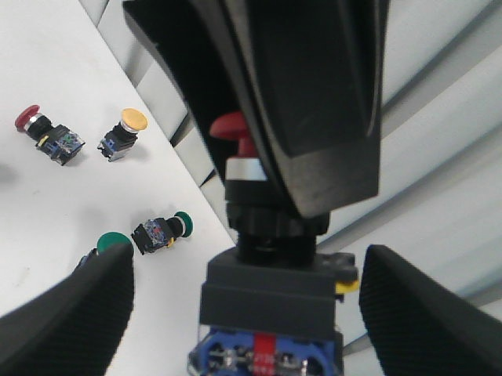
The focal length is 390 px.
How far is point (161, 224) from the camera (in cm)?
51.5
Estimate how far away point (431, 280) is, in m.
0.093
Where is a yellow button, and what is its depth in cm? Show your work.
Position in the image: (133, 117)
Endpoints: (122, 112), (146, 126)
Span in pixels = sqrt((146 - 122)**2 + (126 - 112)**2) = 28 px
Actual span ~ 3.7 cm
Distance = focal length * actual span / span in pixels = 390 * 3.7 / 28 = 51.5 cm
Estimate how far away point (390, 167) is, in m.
0.451
